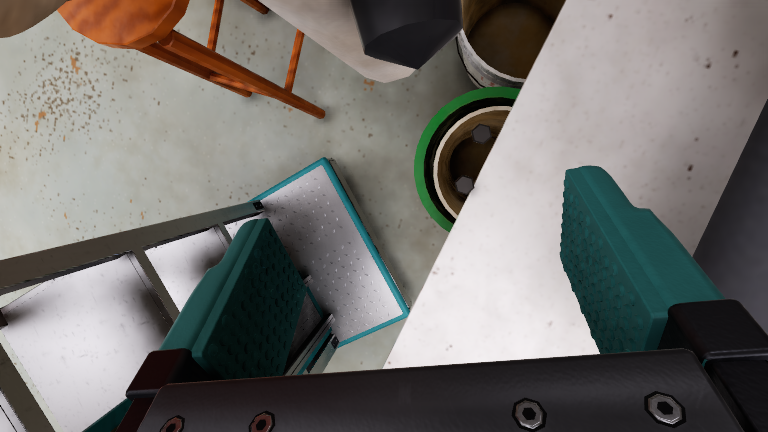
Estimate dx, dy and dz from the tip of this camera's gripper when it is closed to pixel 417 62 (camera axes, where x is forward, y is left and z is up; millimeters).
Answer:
(2, -1, 62)

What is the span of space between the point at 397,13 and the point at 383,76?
0.578 ft

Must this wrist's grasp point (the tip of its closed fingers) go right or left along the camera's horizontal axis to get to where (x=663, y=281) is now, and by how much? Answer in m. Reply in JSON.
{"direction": "right", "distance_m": 0.043}

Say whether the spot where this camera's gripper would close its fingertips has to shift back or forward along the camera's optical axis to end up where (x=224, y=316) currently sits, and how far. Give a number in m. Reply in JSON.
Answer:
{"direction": "back", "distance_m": 0.032}

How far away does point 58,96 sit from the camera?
1416 millimetres

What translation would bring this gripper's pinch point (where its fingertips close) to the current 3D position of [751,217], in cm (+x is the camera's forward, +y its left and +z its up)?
(9.1, -20.5, 0.7)

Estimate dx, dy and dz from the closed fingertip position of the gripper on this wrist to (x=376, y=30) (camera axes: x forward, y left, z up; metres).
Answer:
(-0.008, 0.014, 0.068)

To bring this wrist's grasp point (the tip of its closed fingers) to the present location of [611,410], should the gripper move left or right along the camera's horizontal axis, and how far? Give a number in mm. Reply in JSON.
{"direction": "right", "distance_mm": 21}

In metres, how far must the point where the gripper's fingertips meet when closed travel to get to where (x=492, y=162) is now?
0.331

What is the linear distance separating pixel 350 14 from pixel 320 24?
0.013 meters

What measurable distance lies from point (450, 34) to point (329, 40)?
71mm

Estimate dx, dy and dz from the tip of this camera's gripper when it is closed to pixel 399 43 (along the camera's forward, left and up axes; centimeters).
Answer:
(-0.6, 0.6, 6.5)

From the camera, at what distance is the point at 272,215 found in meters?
1.187

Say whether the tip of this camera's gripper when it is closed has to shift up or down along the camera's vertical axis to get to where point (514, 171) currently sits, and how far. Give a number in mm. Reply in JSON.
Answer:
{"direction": "up", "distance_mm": 58}

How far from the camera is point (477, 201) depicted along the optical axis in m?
0.443

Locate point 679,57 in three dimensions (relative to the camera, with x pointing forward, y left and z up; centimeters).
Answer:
(38.5, -30.2, 16.2)

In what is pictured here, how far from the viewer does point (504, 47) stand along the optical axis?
3.669ft

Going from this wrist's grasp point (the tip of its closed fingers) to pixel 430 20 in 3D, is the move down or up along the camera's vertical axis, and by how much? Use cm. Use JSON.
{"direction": "up", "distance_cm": 6.9}

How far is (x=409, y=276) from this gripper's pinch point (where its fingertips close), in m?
1.176

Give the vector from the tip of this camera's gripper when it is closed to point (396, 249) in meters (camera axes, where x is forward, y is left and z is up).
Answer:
(1.149, -0.031, -0.106)
